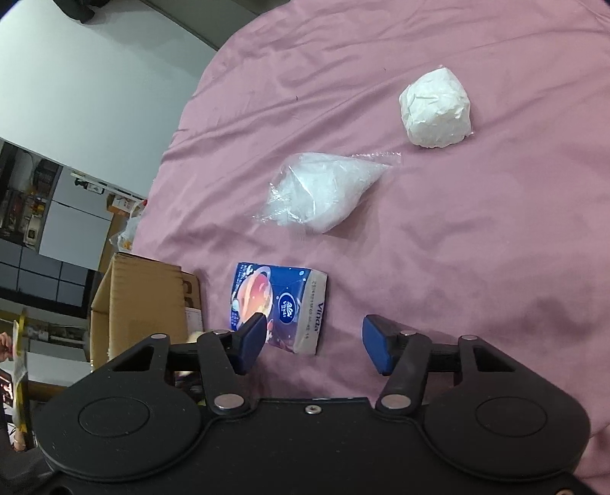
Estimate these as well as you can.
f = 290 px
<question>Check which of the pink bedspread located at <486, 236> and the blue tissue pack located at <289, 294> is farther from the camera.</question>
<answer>The blue tissue pack.</answer>
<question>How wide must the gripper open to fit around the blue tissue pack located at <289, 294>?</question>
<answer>2 inches.</answer>
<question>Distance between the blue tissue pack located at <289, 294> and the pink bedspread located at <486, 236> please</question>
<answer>4 inches.</answer>
